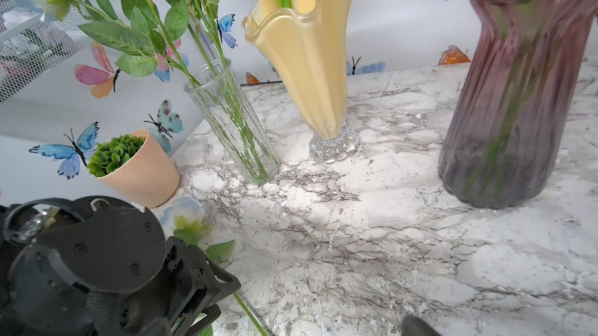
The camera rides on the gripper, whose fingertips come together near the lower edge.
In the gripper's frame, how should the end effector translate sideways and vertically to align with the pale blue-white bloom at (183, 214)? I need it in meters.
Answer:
left 0.167 and down 0.118
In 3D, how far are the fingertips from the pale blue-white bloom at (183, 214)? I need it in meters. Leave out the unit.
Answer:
0.353
